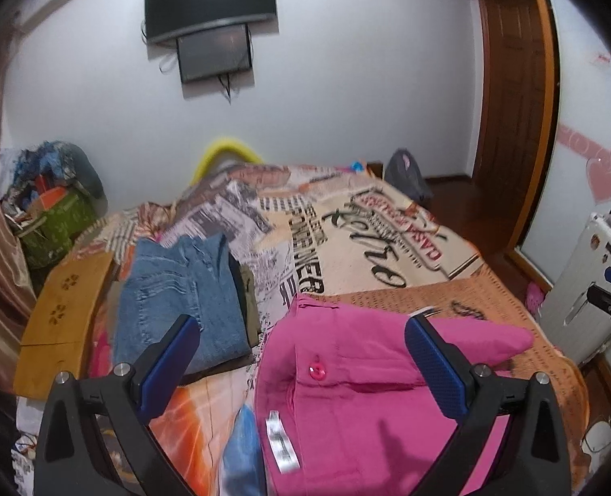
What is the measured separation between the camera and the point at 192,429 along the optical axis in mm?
219

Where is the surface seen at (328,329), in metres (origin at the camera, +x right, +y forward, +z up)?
(0.024, 0.245, -0.083)

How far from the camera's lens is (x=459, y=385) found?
0.063 meters

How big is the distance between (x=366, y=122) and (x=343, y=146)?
0.239 metres

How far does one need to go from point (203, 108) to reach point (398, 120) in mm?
1313

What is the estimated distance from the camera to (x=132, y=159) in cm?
118.4

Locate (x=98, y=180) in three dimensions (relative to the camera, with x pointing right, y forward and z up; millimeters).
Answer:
(-1304, 1119, 428)

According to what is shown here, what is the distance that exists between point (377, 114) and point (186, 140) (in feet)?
4.096

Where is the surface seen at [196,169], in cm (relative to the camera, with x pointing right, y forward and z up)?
(-67.2, 137.3, 48.8)

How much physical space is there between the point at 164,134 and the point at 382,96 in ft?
4.628

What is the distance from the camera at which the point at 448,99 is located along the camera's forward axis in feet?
4.877

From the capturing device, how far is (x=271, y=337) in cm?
23.9

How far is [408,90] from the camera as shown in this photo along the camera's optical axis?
1.398m

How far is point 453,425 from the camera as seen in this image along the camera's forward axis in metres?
0.166

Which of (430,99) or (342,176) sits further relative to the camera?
(430,99)

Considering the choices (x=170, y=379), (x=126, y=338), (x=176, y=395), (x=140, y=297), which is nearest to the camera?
(x=170, y=379)

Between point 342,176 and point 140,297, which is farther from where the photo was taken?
point 342,176

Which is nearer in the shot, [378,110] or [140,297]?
[140,297]

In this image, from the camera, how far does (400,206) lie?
22.35 inches

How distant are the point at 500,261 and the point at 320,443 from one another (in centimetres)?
147.9

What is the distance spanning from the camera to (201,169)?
4.492 ft

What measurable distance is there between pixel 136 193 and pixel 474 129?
9.042ft

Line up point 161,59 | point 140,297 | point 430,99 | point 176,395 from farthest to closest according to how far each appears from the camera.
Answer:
1. point 430,99
2. point 161,59
3. point 140,297
4. point 176,395
